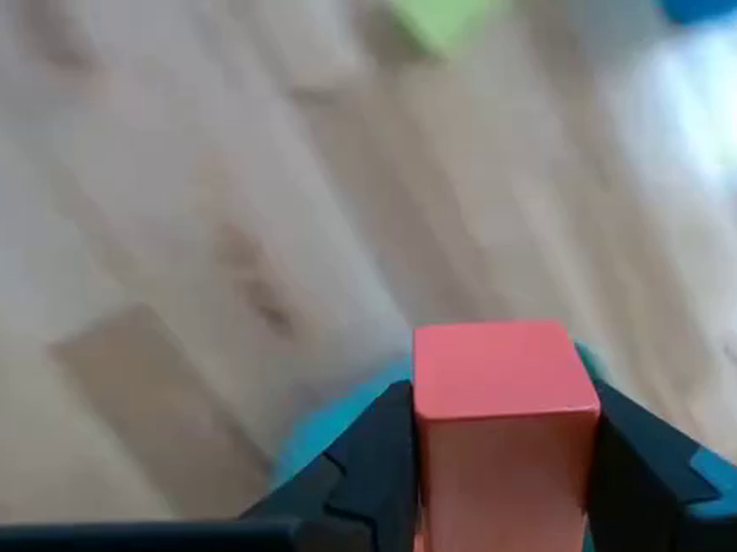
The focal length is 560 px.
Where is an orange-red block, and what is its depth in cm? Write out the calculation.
Location: (504, 391)
Edges: (422, 468), (588, 468)
Apparent span = 588 − 422 = 166 px
True span ≈ 2.7 cm
Depth = focal length × true span / apparent span = 560 × 2.7 / 166 = 9.1 cm
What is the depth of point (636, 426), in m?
0.083
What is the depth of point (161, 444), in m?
0.234
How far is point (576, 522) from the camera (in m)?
0.097
